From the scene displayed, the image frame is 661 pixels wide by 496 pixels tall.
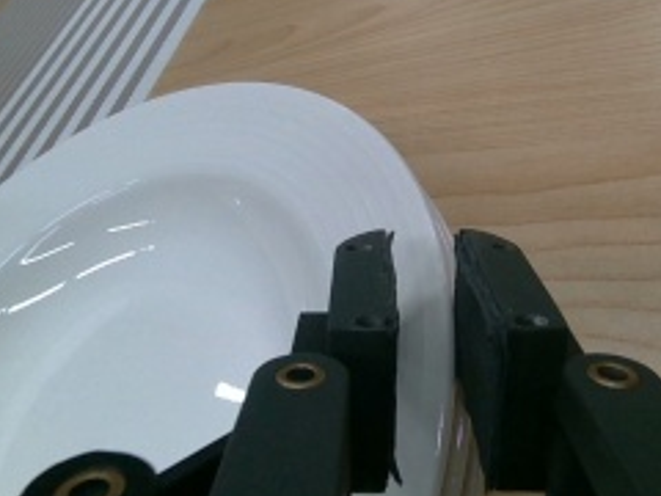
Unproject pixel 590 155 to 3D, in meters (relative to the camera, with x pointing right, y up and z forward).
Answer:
(0.078, 0.028, 0.175)

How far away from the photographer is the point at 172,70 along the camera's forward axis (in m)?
0.336

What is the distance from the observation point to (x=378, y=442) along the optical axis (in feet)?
0.247

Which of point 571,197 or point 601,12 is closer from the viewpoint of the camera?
point 571,197

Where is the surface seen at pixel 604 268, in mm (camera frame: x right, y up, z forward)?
(72, -5, 153)

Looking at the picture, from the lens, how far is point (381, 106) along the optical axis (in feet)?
0.765

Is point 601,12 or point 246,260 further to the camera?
point 601,12

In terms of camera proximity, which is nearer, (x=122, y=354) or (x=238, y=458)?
(x=238, y=458)

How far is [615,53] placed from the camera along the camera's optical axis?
192 mm

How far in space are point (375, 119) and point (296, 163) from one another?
0.086 metres

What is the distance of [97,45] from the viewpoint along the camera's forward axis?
1.338 feet

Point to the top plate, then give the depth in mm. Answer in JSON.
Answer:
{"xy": [136, 274], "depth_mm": 197}

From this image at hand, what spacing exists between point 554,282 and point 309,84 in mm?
152

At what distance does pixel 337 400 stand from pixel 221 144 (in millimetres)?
127

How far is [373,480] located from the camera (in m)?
0.076

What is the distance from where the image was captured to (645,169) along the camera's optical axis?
0.534ft

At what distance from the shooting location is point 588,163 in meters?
0.173
